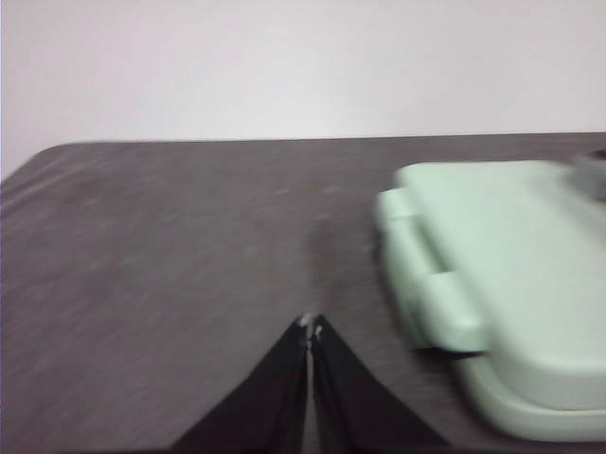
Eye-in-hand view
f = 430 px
- From this vantage point, how far off is the griddle cover @ (511, 274) in meters? Digits only.
= 0.265
- Tell me by how much the spot at pixel (158, 116) is farther from the camera than the spot at pixel (277, 415). (Unit: meters) Digits only.
= 0.618
- Depth reading at the spot at pixel (574, 150) in meters? Digits only.
= 0.647
- distance the spot at pixel (490, 89) and the griddle cover @ (511, 274)
(Unit: meters) Digits only.
= 0.535
